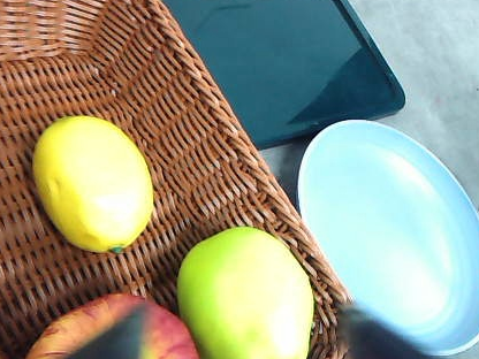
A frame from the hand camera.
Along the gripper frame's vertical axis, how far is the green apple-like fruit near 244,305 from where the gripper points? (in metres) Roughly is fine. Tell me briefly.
It's 0.06 metres down.

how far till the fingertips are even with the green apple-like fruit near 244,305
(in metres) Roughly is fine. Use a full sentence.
The approach-axis offset between the TCP and the green apple-like fruit near 244,305 is 0.11 metres.

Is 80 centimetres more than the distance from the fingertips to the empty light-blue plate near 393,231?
yes

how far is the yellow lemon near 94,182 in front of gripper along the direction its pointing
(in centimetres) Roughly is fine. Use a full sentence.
The gripper's remaining advance to be level with the yellow lemon near 94,182 is 14 centimetres.

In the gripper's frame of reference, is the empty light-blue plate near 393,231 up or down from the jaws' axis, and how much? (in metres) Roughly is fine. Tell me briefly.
Move 0.10 metres down.

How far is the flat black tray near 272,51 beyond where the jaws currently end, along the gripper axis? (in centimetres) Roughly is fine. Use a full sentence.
Moving straight along its axis, the tool tip reaches the level of the flat black tray near 272,51 after 38 centimetres.

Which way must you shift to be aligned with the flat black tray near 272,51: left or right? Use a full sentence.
Aligning the TCP with the flat black tray near 272,51 requires a shift to the right.

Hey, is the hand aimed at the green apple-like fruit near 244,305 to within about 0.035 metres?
no

